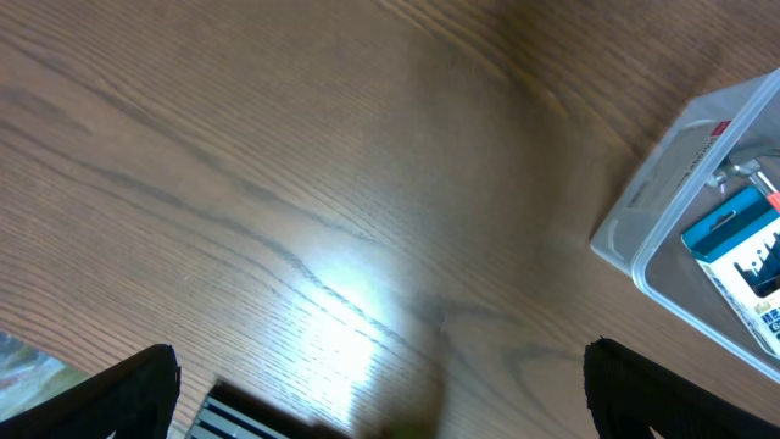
Query: Would moving the gripper 8.8 cm in its pointing direction leave it still before the container at <729, 120>?
Result: yes
Query: Please state the horizontal and vertical adjustment that aligns the gripper's axis with the container at <729, 120>. Report lengths in centimeters.
Result: Slide 22.9 cm right and 1.7 cm up.
